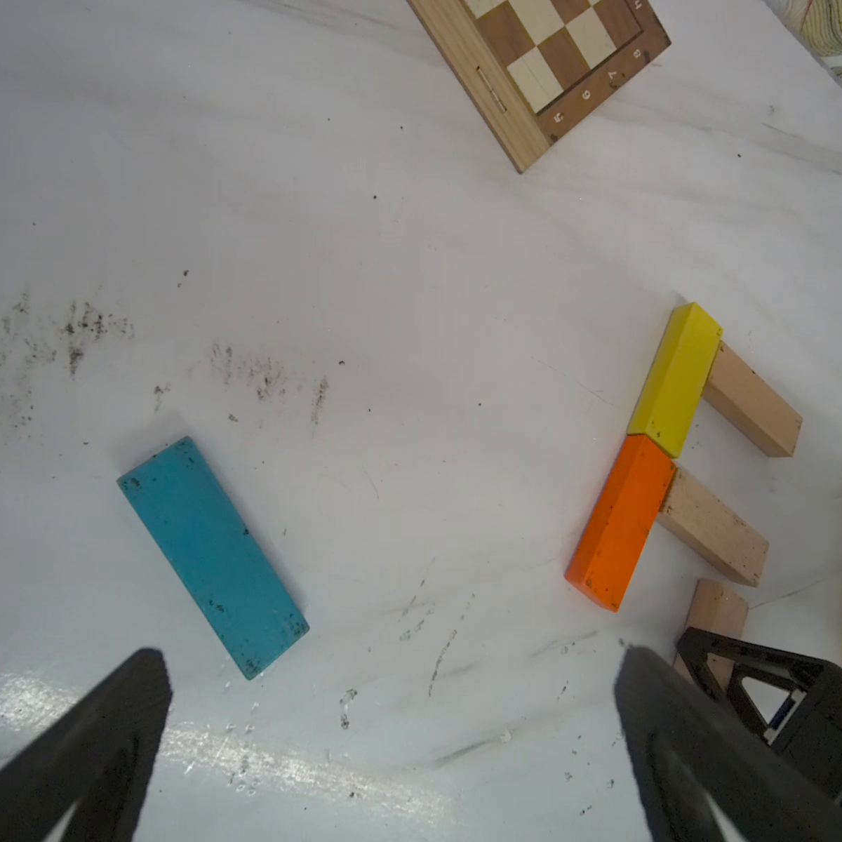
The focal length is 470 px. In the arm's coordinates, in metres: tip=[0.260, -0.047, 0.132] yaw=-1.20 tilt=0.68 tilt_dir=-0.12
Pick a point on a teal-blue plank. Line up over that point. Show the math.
Teal-blue plank: at (212, 558)
Where the gripper would land: (297, 566)
Offset right in the picture ~ -0.035 m
Offset up in the picture ~ 0.008 m
Picture right, in the arm's axes = (cos(yaw), sin(yaw)) = (cos(-1.20), sin(-1.20)) = (0.362, -0.932)
Picture up, in the arm's axes = (-sin(yaw), cos(yaw)) = (0.932, 0.362)
Move = offset right * picture right + offset up * picture up = -0.035 * (0.362, -0.932) + 0.008 * (0.932, 0.362) = (-0.005, 0.036) m
Target = tip + move = (0.260, -0.047) + (-0.005, 0.036) = (0.255, -0.011) m
Length of the move = sqrt((-0.005)**2 + 0.036**2) = 0.036 m
Already lined up (within 0.02 m)? 0.036 >= 0.02, so no
